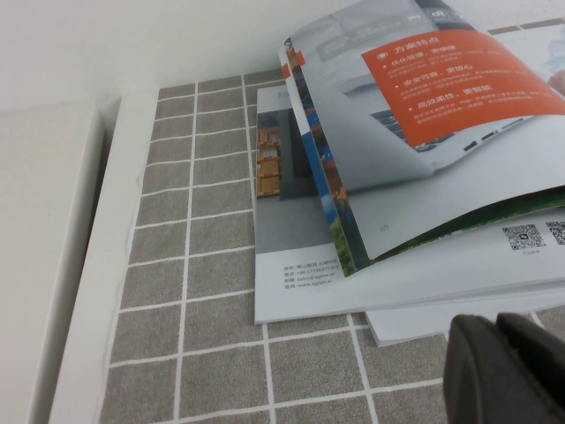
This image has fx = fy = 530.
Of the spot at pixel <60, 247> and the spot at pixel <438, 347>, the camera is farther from the spot at pixel <60, 247>.
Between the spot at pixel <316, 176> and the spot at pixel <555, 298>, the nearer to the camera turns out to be the spot at pixel <555, 298>.
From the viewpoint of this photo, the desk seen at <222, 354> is 12 inches away.
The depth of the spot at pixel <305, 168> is 16 inches.
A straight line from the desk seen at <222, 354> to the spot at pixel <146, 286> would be 3 inches long.
